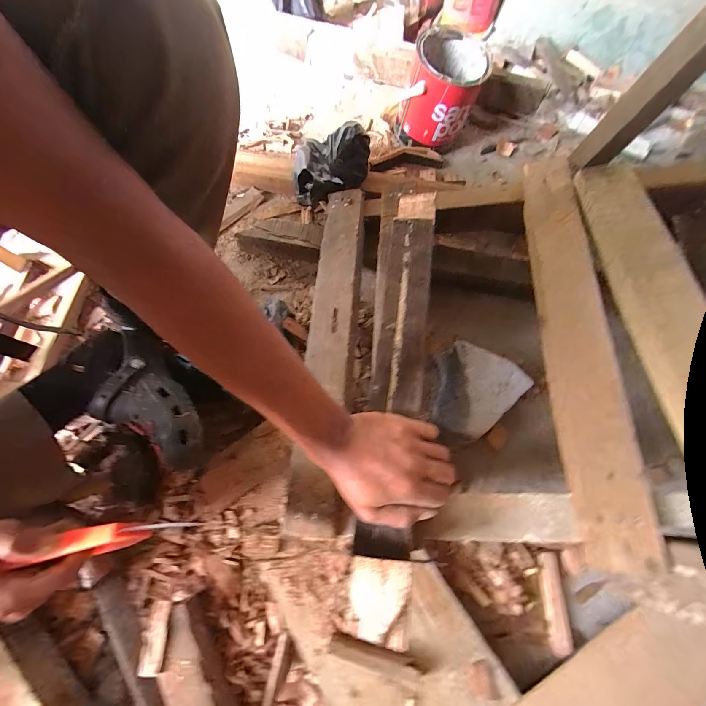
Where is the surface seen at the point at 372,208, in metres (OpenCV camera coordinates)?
(0.034, -0.249, 0.530)

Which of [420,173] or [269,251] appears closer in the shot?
[269,251]

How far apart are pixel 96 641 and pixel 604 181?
898 millimetres

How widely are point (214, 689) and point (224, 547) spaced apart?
142 millimetres

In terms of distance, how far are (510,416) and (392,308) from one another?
27.0 cm

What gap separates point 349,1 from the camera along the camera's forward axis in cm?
102.0

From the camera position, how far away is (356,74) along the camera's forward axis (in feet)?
2.74

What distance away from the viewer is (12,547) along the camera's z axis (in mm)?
262

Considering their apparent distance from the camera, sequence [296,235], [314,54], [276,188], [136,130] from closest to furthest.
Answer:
1. [136,130]
2. [296,235]
3. [276,188]
4. [314,54]

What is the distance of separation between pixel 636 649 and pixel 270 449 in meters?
0.51

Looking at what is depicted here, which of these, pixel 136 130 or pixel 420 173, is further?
pixel 420 173

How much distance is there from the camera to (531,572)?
0.41m

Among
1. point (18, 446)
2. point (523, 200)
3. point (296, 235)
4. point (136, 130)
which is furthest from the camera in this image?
point (296, 235)

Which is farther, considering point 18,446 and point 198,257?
point 18,446

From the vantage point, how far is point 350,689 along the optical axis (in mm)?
357

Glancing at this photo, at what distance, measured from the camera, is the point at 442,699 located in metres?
0.35

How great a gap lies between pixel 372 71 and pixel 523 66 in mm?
434

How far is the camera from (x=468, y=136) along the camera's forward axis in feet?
2.47

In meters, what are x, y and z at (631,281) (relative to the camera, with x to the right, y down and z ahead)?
(0.326, -0.084, 0.359)

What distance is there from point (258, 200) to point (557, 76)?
80.7 centimetres

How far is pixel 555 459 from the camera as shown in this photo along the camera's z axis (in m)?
0.47

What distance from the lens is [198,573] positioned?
41.8cm

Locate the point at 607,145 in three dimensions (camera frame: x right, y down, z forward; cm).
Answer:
(35.2, -28.8, 42.5)
